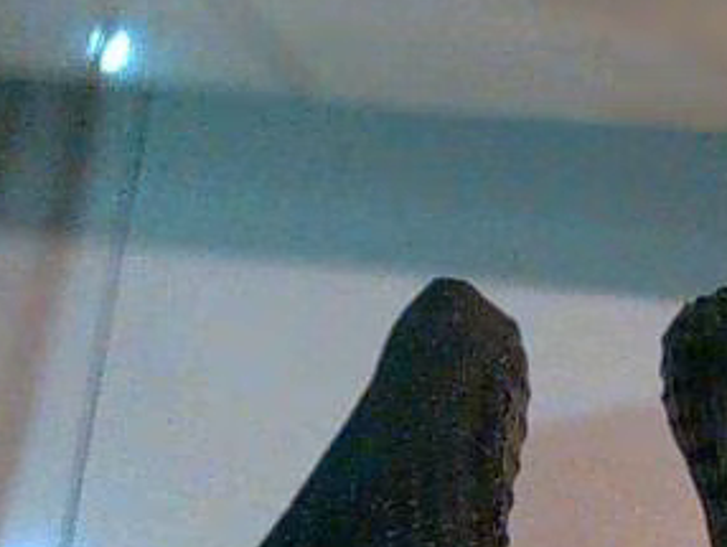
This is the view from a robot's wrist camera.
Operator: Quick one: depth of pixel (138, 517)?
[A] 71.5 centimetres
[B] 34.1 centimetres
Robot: [A]
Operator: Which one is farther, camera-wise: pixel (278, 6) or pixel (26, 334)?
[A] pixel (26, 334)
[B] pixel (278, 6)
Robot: [A]
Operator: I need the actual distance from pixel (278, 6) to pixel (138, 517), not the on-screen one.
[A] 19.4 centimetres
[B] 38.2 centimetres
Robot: [B]
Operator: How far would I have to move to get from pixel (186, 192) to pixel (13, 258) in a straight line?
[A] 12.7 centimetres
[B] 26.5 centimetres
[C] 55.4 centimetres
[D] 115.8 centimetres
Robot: [A]
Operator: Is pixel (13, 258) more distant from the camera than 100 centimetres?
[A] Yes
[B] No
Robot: [B]
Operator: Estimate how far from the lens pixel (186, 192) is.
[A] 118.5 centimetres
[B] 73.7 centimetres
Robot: [B]
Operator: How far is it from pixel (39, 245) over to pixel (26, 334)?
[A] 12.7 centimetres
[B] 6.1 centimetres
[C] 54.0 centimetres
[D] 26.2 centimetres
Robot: [B]
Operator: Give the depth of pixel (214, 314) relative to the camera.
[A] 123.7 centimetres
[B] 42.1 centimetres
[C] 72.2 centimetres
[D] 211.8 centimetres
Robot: [C]
